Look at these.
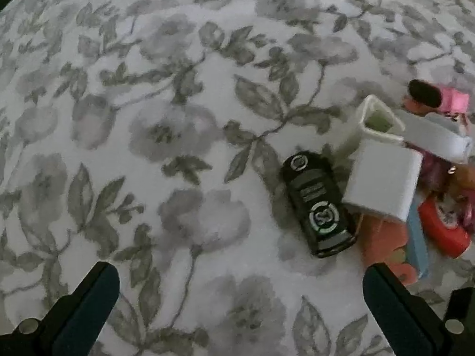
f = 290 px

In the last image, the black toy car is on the right.
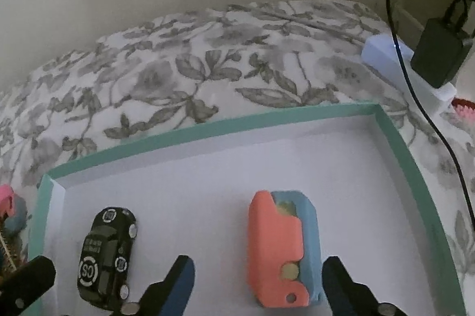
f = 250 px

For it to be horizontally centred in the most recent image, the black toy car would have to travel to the right.
